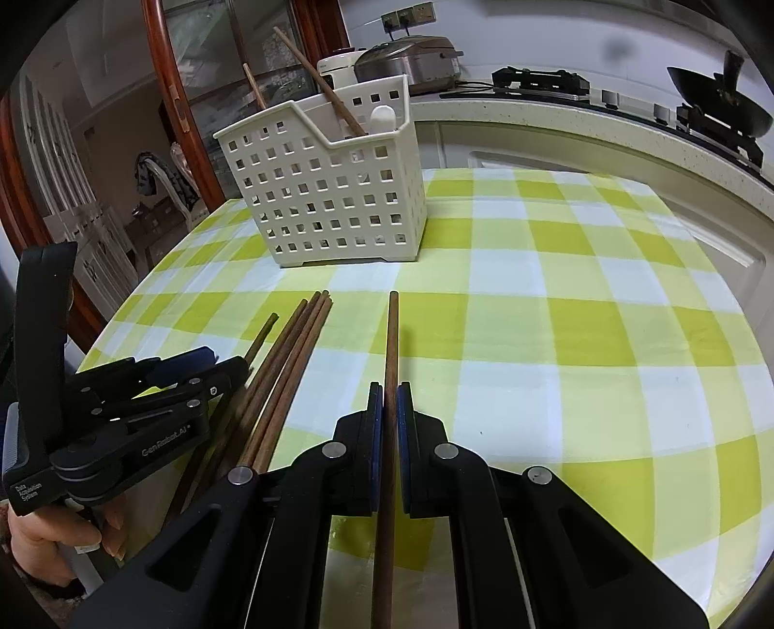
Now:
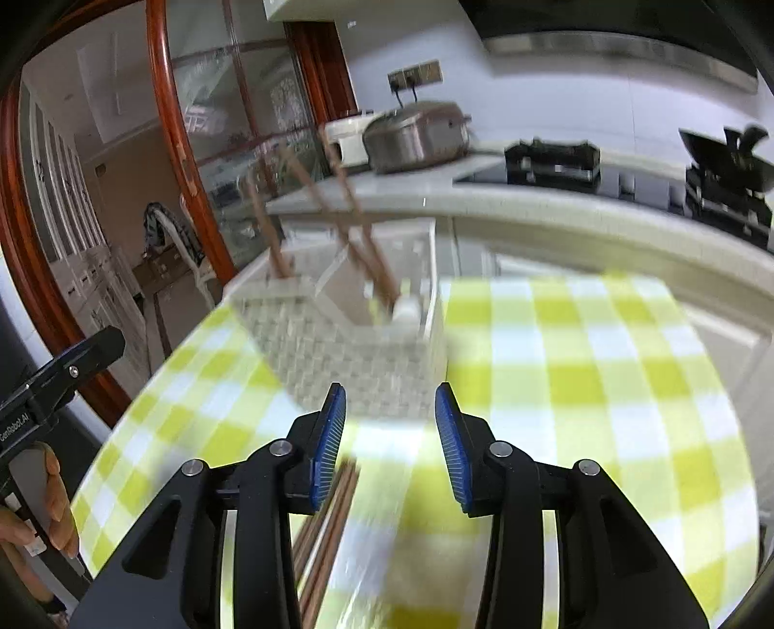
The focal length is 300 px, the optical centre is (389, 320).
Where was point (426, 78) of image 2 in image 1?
[420, 18]
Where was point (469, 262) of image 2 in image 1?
[455, 163]
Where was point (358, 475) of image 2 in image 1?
[331, 305]
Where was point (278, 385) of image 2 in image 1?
[262, 252]
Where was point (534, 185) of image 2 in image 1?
[520, 98]
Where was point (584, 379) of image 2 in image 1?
[568, 234]
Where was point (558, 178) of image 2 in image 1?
[544, 97]
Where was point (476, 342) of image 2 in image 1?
[457, 207]
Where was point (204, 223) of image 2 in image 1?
[197, 158]
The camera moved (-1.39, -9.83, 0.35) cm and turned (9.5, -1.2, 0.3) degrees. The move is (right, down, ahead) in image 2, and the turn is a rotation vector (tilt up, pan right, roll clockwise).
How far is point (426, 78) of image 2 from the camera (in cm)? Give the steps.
In image 1: (420, 18)
Lens distortion: too large to triangulate
Estimated depth ~ 87.0 cm
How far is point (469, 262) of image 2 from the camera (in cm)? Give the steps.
In image 1: (455, 163)
Lens distortion: too large to triangulate
Estimated depth ~ 58.7 cm
